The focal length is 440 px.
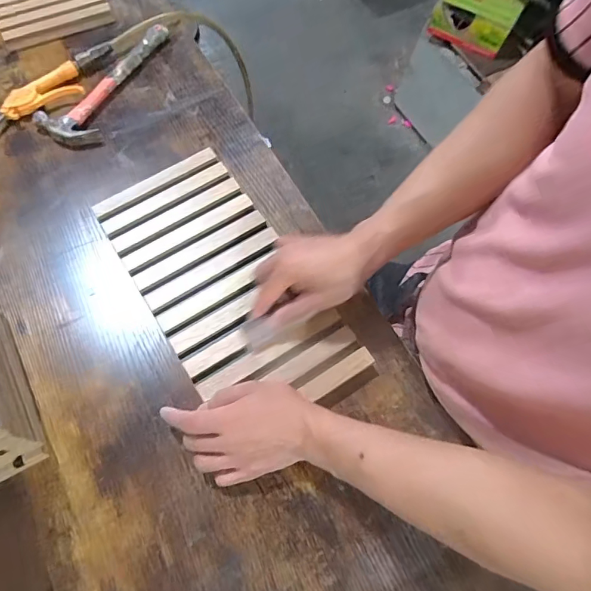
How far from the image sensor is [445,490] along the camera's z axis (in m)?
0.34

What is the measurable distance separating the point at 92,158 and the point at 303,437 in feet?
1.59

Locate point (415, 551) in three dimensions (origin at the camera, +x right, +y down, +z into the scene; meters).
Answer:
(0.115, 0.254, 0.460)

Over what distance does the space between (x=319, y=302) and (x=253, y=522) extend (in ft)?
0.77

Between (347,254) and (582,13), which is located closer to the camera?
(582,13)

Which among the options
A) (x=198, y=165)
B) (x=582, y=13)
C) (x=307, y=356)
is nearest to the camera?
(x=582, y=13)

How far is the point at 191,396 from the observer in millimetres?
486

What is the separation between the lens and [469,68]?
5.278 feet

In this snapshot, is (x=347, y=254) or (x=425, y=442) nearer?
(x=425, y=442)

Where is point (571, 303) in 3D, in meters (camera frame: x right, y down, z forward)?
(0.163, 0.005, 0.293)

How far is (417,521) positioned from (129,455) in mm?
288

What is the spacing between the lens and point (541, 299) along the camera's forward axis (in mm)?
322

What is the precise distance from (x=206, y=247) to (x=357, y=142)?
155.5 cm

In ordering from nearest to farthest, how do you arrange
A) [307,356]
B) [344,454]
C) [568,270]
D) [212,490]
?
[568,270], [344,454], [212,490], [307,356]

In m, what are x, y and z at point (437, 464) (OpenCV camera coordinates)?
(0.104, 0.128, 0.352)

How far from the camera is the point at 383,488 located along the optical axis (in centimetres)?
37.2

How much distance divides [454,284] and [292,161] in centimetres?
149.0

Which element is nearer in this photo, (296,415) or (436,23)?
(296,415)

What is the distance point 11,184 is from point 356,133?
1.61 meters

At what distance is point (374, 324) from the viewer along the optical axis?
0.54m

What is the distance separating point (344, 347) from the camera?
511 mm

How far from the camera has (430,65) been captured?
173.1 centimetres

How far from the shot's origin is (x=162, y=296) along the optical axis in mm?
514
